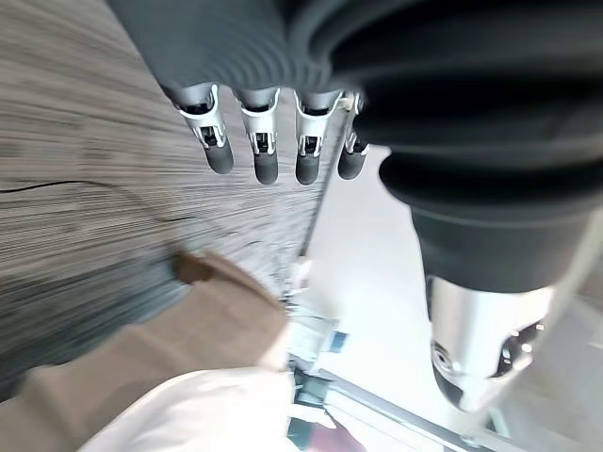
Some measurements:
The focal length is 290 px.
From the lens, the surface at (120, 213) is about 35.0 inches away.
The camera sees the surface at (570, 260) at a depth of 3.3 inches.
The nearer to the camera, of the surface at (69, 222) and the surface at (212, 30), is the surface at (212, 30).
